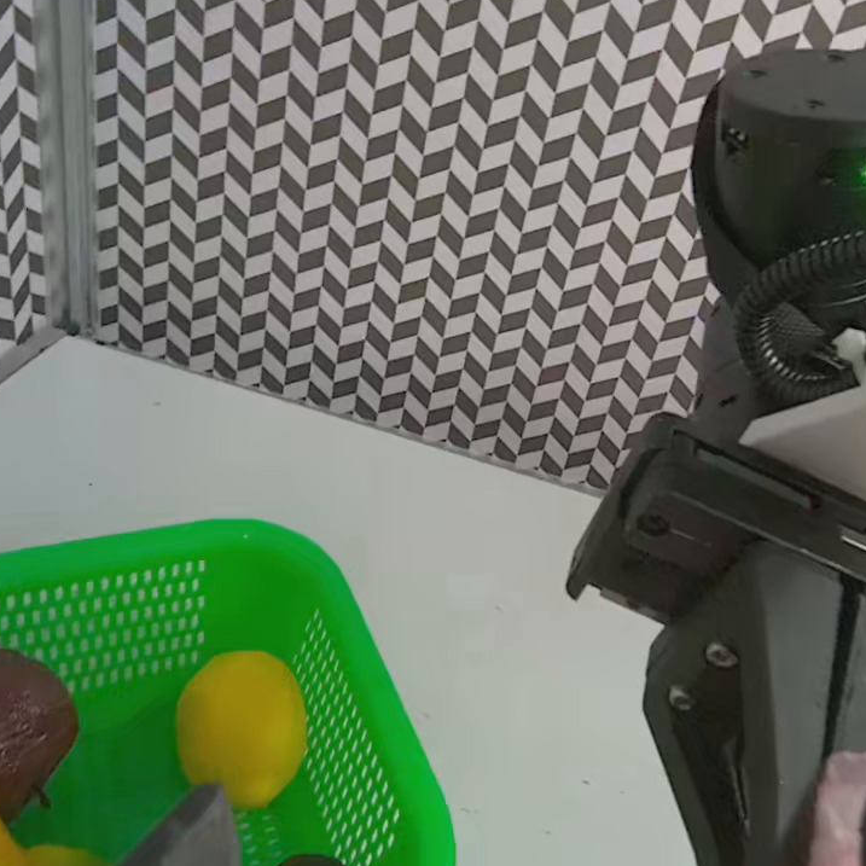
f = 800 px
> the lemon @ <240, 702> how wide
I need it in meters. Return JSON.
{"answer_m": 0.068}
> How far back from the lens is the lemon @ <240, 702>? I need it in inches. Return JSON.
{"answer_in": 17.0}
